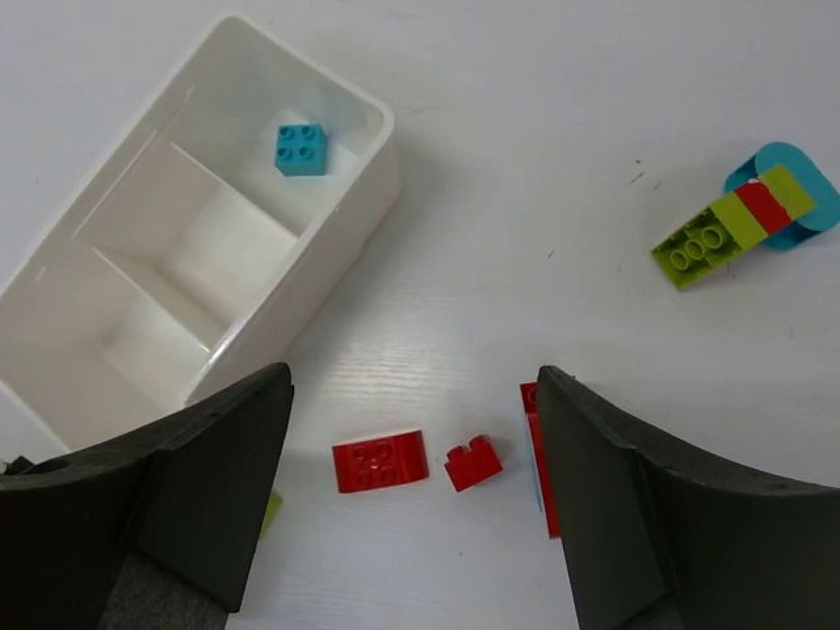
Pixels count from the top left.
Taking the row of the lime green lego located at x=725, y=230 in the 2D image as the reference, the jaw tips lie below it.
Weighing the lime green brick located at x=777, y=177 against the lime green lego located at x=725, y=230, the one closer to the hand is the lime green lego.
